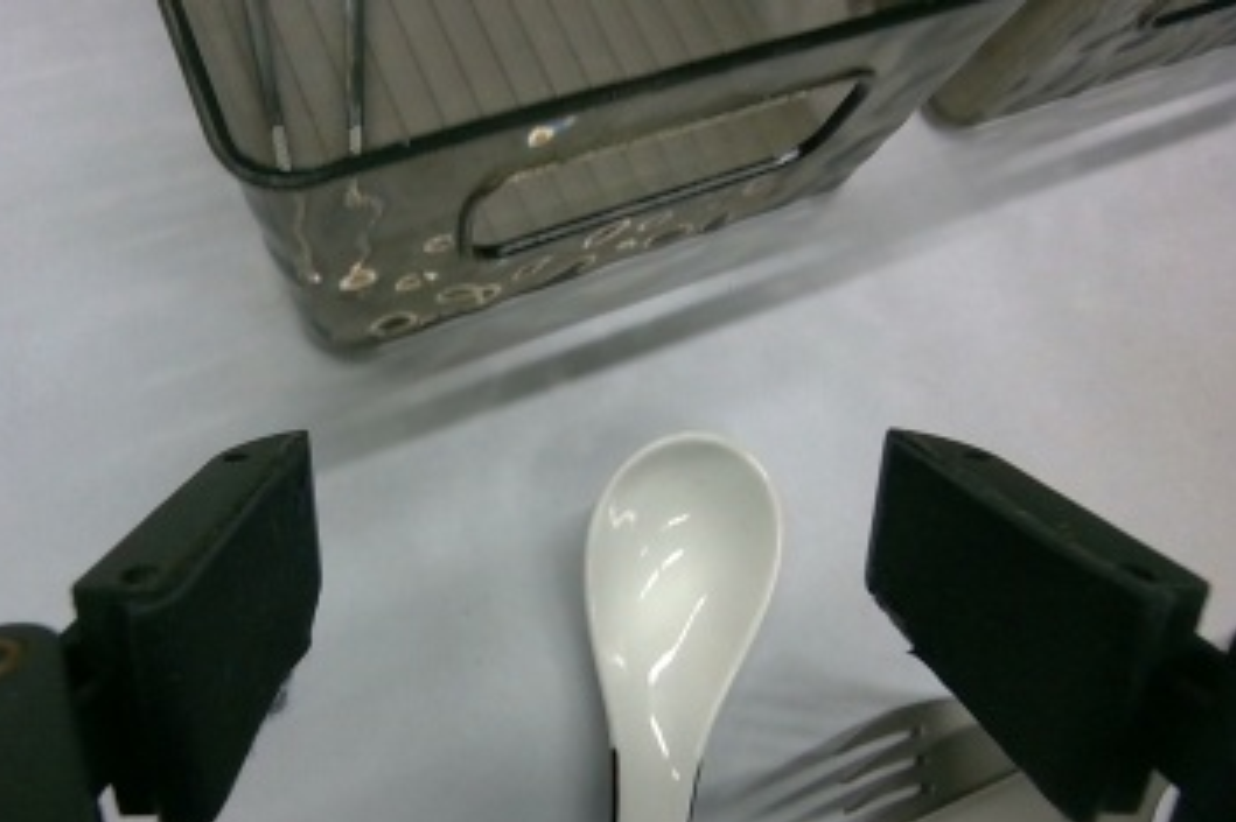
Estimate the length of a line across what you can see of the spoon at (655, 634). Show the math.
Actual size ≈ 3.6 cm
Edge pixels: (588, 625), (747, 647)
Size in pixels = √((747 − 588)² + (647 − 625)²) = 161 px
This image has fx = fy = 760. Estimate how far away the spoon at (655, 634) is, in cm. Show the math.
Distance = focal length × actual size / size in pixels = 760 × 3.6 / 161 = 17.0 cm
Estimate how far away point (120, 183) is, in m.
0.18
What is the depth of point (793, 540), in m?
0.18
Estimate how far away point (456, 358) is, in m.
0.18
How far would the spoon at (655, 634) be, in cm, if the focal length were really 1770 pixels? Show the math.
Distance = focal length × actual size / size in pixels = 1770 × 3.6 / 161 = 39.6 cm
